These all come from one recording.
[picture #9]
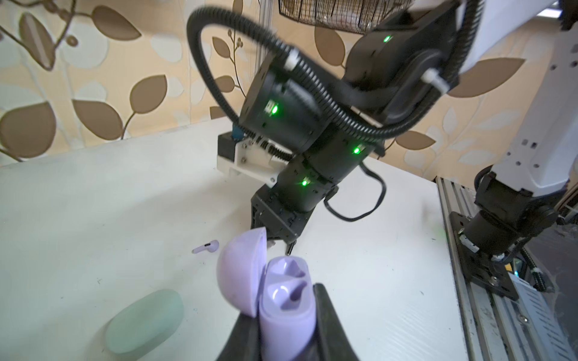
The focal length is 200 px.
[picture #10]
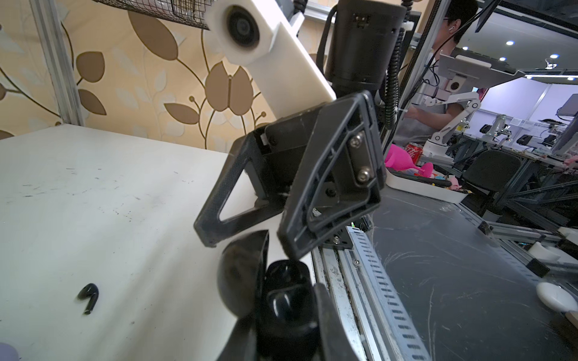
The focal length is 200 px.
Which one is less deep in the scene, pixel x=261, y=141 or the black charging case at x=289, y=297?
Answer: The black charging case at x=289, y=297 is nearer.
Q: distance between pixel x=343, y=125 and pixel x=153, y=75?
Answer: approx 28.7 inches
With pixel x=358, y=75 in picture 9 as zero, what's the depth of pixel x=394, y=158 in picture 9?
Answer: Roughly 20.6 inches farther from the camera.
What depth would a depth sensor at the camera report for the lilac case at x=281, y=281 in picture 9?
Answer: It's roughly 3.0 inches from the lens.
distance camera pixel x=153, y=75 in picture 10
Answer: Somewhere near 24.2 inches.
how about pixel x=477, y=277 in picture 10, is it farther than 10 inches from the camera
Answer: yep
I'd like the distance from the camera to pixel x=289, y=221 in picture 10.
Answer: It's about 3.1 inches away.
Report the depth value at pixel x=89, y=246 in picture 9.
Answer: It's roughly 10.0 inches from the lens.
